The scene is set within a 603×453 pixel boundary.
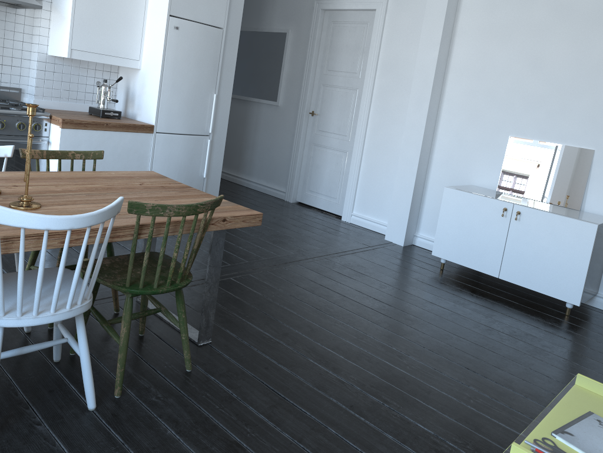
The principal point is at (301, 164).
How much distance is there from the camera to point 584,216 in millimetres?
6616

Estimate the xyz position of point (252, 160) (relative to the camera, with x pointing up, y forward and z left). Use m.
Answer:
(0.06, 6.95, 0.66)

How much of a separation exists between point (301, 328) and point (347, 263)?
1385 millimetres

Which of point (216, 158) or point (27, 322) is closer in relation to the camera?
point (27, 322)

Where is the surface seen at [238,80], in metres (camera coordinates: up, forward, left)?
(1.15, 7.11, 0.86)

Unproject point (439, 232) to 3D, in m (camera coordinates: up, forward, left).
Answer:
(-0.58, 4.50, -1.20)

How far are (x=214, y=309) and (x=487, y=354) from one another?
1618 millimetres

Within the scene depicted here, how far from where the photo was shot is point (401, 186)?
5.17m

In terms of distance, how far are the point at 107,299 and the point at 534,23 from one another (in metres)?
4.03

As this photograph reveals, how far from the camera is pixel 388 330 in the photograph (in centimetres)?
315

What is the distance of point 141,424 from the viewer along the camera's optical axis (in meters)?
1.96

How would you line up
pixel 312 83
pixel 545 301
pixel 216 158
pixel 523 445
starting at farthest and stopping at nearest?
1. pixel 523 445
2. pixel 312 83
3. pixel 216 158
4. pixel 545 301

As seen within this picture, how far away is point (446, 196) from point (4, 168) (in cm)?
331

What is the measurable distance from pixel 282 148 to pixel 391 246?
2096 millimetres

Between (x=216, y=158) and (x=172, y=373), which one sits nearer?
(x=172, y=373)

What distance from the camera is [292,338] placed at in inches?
112

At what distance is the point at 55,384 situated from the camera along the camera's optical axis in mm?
2124

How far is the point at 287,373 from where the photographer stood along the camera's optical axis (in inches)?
97.7

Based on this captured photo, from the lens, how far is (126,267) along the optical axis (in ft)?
7.61

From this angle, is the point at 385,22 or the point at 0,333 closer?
the point at 0,333

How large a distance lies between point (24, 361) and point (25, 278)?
18.5 inches

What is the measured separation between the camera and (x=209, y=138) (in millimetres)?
4902

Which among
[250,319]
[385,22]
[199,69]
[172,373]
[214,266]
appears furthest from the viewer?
[385,22]
